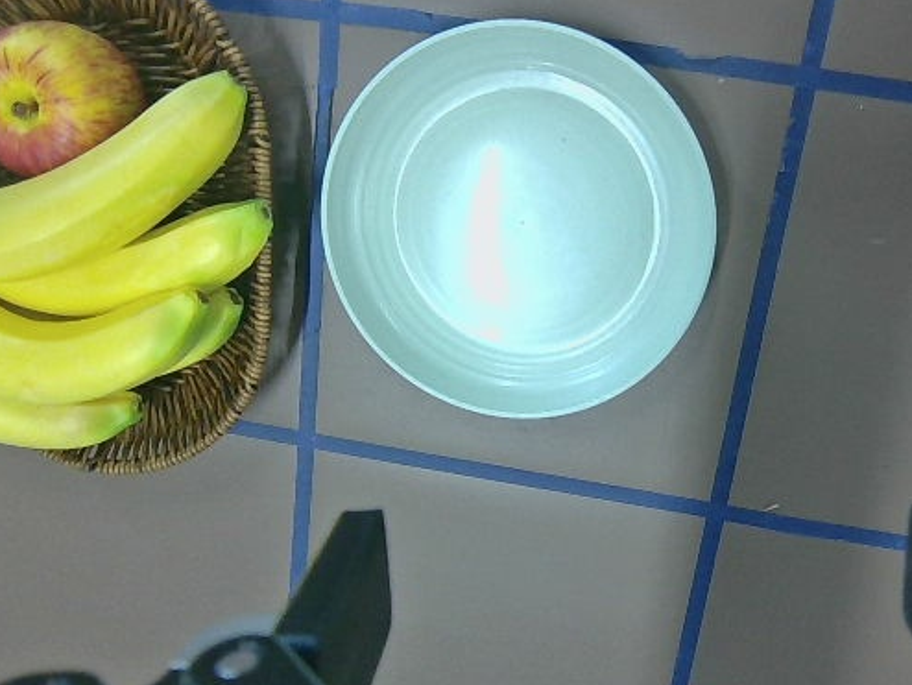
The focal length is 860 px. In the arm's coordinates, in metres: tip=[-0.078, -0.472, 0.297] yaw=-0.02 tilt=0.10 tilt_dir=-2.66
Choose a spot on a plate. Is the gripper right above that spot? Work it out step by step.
Plate: at (521, 207)
Where the gripper would land: (666, 250)
Error right in the image ≈ -0.073 m
Error up in the image ≈ 0.020 m
Image right, in the arm's axes = (cos(yaw), sin(yaw)) = (cos(-0.02), sin(-0.02)) = (1.000, -0.020)
Image up, in the arm's axes = (-sin(yaw), cos(yaw)) = (0.020, 1.000)
Move = error right × image right + error up × image up = -0.073 × (1.000, -0.020) + 0.020 × (0.020, 1.000) = (-0.073, 0.021) m
Target = tip + move = (-0.078, -0.472) + (-0.073, 0.021) = (-0.151, -0.451) m
Distance to move = √((-0.073)² + 0.021²) = 0.076 m
Lined up (within 0.02 m)? 0.076 ≥ 0.02, so no
